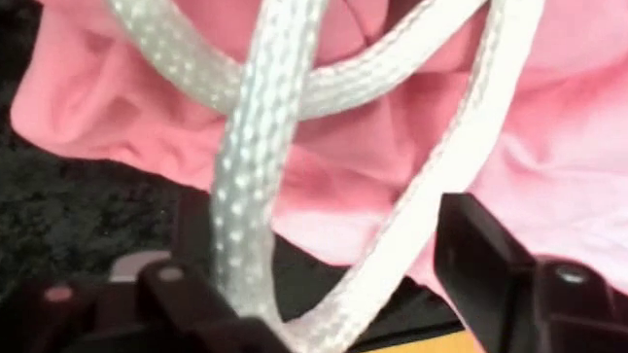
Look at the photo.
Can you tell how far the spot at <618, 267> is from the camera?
28.9 centimetres or so.

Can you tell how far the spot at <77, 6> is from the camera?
17.0 centimetres or so.

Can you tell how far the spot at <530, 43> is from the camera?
20.4 centimetres or so.

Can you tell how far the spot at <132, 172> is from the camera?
26.0 centimetres or so.

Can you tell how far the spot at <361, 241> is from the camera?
26.6 centimetres or so.

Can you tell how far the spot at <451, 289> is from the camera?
16.8 centimetres or so.

